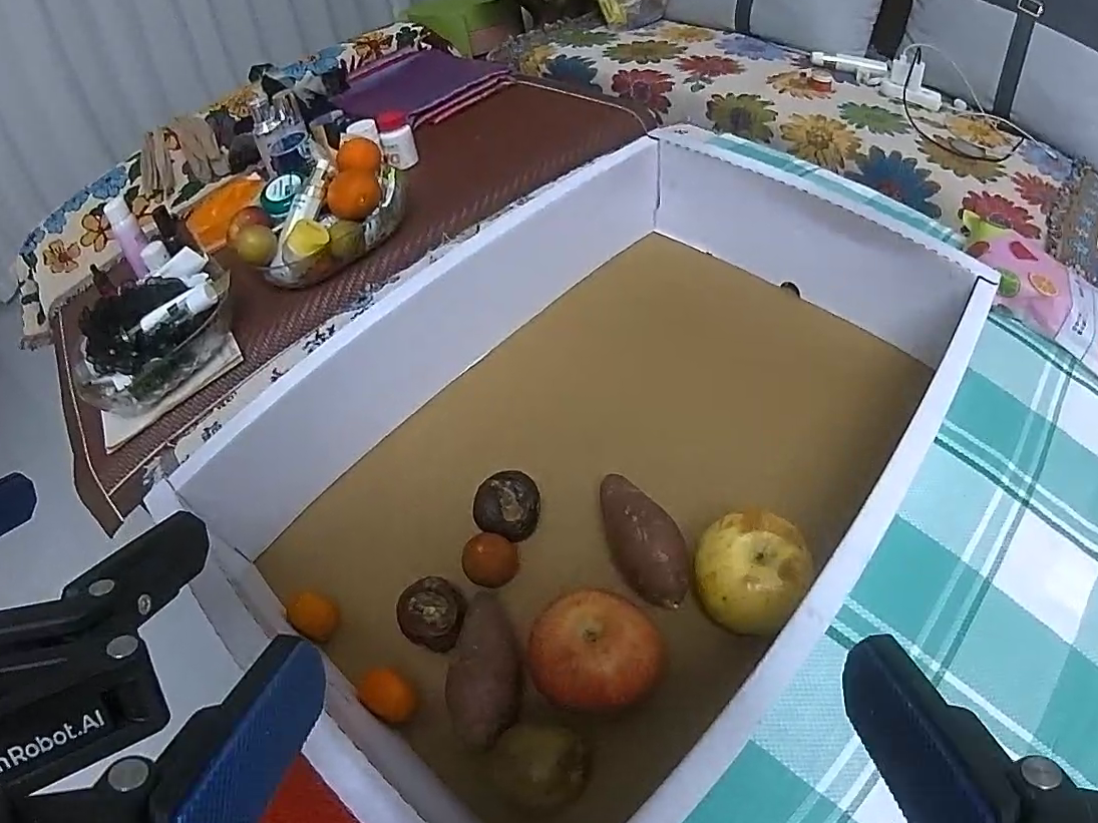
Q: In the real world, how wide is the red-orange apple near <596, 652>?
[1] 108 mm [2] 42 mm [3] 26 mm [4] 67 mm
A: [4]
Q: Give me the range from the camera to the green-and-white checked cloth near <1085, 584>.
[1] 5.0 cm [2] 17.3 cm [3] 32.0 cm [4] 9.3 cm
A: [3]
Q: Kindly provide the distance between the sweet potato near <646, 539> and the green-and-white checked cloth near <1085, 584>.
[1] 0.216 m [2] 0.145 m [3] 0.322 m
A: [3]
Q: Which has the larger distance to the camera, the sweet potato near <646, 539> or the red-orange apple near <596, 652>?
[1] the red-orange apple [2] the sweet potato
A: [2]
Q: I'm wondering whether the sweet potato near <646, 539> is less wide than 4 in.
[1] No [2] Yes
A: [2]
